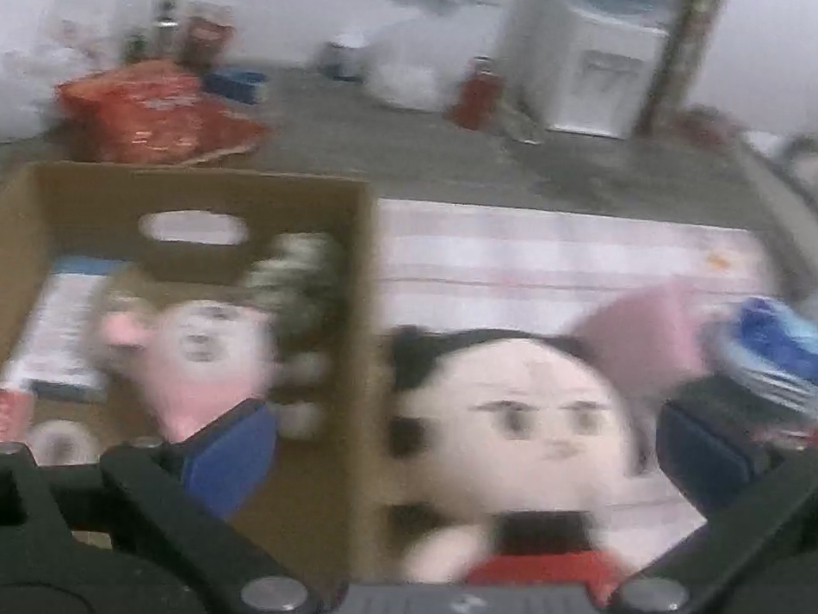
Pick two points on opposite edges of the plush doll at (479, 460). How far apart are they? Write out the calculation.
True size ≈ 13.3 cm
Opposite edges: (393, 454), (629, 473)
Apparent size = √((629 − 393)² + (473 − 454)²) = 237 px
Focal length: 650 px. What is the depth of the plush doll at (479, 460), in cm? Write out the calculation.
Distance from the camera = focal length × true size / apparent size = 650 × 13.3 / 237 = 36.5 cm
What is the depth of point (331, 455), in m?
0.408
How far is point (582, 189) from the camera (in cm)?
160.2
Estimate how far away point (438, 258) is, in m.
0.594
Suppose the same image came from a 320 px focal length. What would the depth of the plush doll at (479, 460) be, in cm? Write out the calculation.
Distance from the camera = focal length × true size / apparent size = 320 × 13.3 / 237 = 18.0 cm
